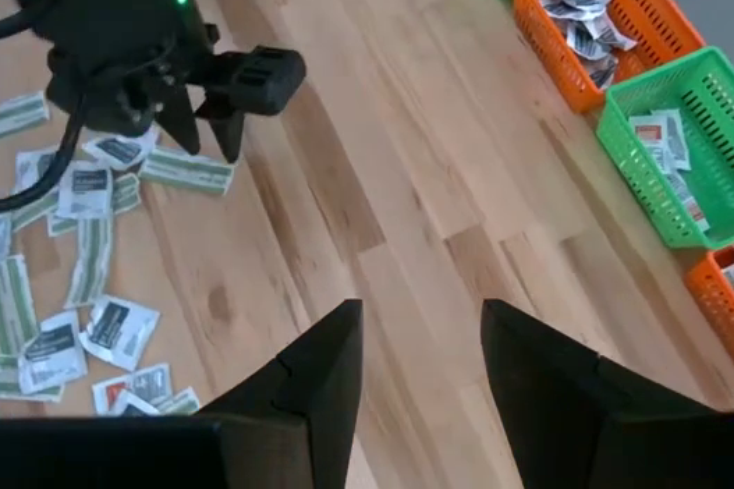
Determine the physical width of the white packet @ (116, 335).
5.3 centimetres
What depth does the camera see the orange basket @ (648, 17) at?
41.9 centimetres
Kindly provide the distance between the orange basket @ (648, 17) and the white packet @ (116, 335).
55.2 centimetres
